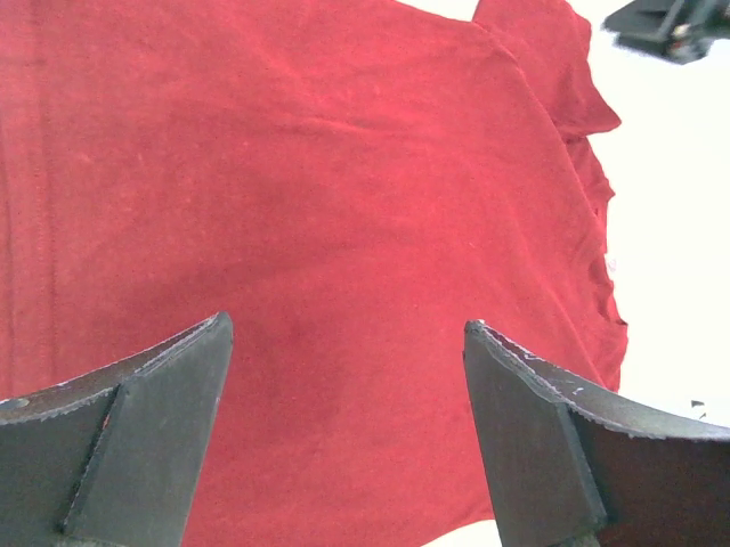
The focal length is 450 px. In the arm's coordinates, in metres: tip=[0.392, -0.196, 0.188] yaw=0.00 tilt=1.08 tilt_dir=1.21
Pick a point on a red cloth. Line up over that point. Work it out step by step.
Red cloth: at (356, 176)
Going straight down, the gripper lands at: (210, 322)
Error right in the picture: about 0.108 m
Error up in the picture: about 0.117 m
Picture right, in the arm's axes = (cos(yaw), sin(yaw)) = (cos(0.00), sin(0.00)) = (1.000, 0.000)
Picture up, in the arm's axes = (-sin(yaw), cos(yaw)) = (0.000, 1.000)
Move = error right * picture right + error up * picture up = 0.108 * (1.000, 0.000) + 0.117 * (0.000, 1.000) = (0.108, 0.117) m
Goal = tip + move = (0.392, -0.196) + (0.108, 0.117) = (0.500, -0.079) m
Distance to move = sqrt(0.108^2 + 0.117^2) = 0.159 m
Lined up before moving (within 0.02 m)? 0.159 >= 0.02, so no
